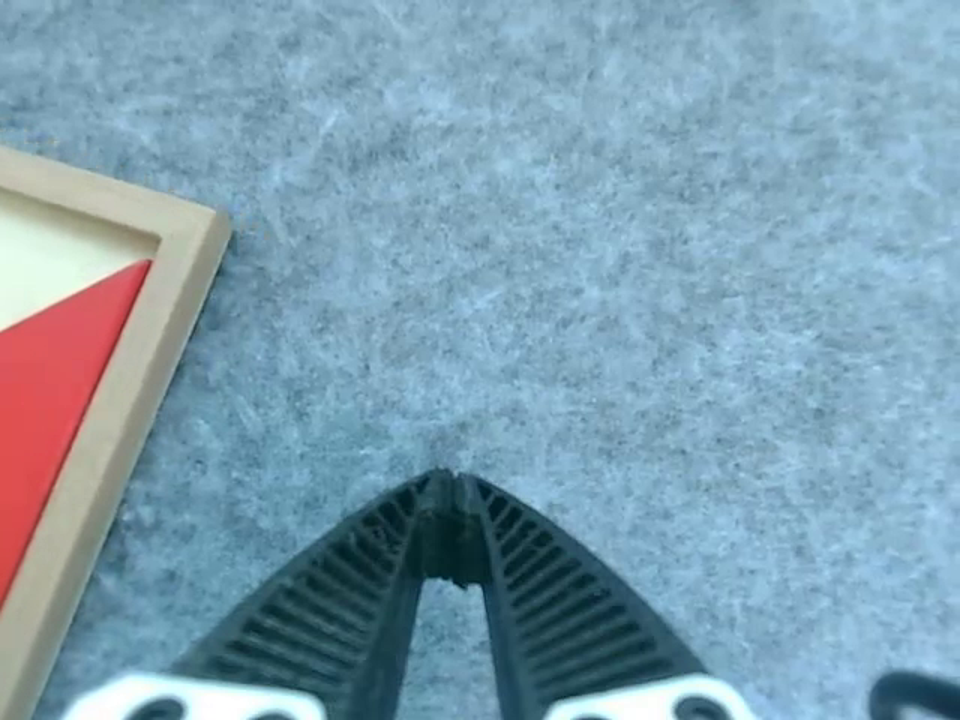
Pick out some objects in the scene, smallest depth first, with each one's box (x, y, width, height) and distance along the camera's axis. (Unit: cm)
1. red triangle puzzle piece: [0, 261, 150, 343]; 14.4 cm
2. wooden puzzle tray: [0, 147, 230, 573]; 14.7 cm

